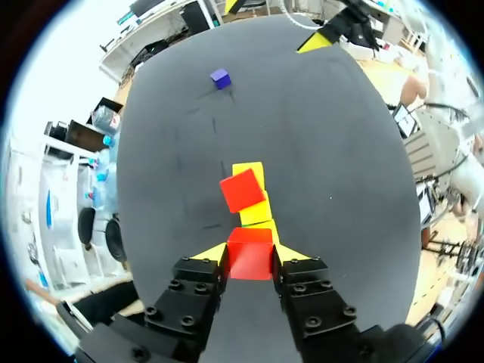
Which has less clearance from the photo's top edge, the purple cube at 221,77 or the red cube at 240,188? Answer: the purple cube
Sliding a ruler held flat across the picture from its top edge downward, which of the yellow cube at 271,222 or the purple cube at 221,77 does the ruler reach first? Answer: the purple cube
